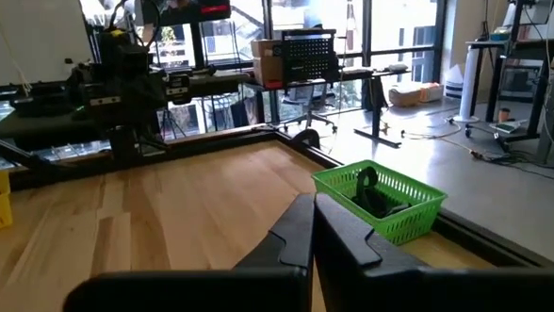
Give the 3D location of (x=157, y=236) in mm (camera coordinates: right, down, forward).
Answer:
(-166, 112, 434)

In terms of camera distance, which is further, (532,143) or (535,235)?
(532,143)

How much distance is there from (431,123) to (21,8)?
4246mm

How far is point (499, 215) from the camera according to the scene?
186.5 centimetres

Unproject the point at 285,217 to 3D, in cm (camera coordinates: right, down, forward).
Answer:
(0.2, 1.6, 8.2)

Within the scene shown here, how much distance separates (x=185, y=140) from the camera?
31.77 inches

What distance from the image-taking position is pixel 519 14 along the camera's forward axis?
8.299 ft

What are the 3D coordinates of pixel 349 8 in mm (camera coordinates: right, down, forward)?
(931, -1908, 3888)

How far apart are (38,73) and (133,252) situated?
2.906 meters

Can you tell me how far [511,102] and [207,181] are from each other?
4515 mm

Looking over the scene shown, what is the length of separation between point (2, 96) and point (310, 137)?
3.150 meters

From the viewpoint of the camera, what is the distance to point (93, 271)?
372 millimetres

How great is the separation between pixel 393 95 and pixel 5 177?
477.1cm

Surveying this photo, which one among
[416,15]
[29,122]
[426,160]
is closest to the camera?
[29,122]

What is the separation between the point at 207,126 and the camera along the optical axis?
343.2cm

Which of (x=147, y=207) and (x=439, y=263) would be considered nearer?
(x=439, y=263)

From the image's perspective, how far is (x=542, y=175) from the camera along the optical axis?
7.629 feet

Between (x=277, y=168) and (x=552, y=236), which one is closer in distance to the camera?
(x=277, y=168)

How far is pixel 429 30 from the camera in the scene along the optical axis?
15.398 feet

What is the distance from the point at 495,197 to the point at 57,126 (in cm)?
248.5

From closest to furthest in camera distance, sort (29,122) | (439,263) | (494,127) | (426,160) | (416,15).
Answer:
(439,263) < (29,122) < (426,160) < (494,127) < (416,15)

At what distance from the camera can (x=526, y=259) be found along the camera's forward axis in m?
0.318

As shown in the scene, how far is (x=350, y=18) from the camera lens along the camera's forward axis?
3.927 metres
